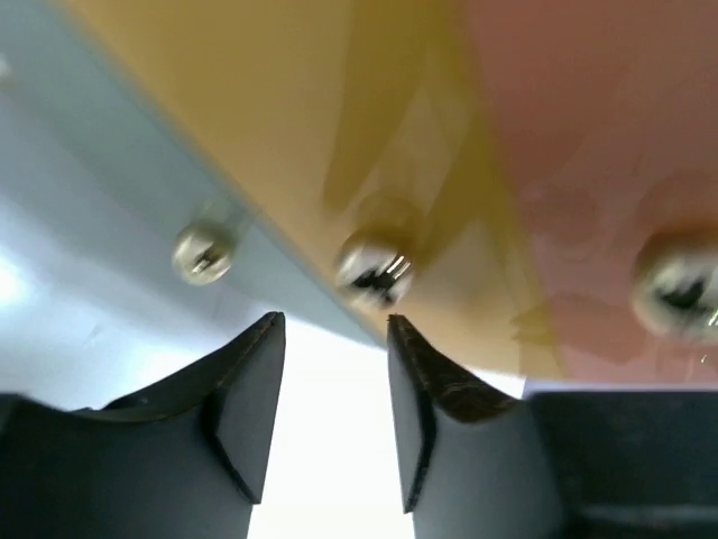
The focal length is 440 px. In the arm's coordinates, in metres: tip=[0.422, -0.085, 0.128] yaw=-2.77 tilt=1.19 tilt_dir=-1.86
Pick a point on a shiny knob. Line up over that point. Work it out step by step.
Shiny knob: pixel (203, 253)
Where the gripper would land: (144, 300)
Offset right in the image: about -0.012 m, after correcting for the viewing angle (in raw pixels, the point is right of the landing spot)
Offset up in the image: about 0.023 m
Image right, in the arm's axes = (cos(yaw), sin(yaw)) = (cos(-2.77), sin(-2.77)) = (-0.932, -0.363)
Image up, in the arm's axes = (-sin(yaw), cos(yaw)) = (0.363, -0.932)
Move = offset right * image right + offset up * image up = -0.012 * (-0.932, -0.363) + 0.023 * (0.363, -0.932) = (0.020, -0.017) m
New position = tip + move = (0.422, -0.085) + (0.020, -0.017) = (0.442, -0.102) m
Distance to move = sqrt(0.020^2 + (-0.017)^2) = 0.026 m
Already lined up (within 0.02 m)? 0.026 >= 0.02, so no
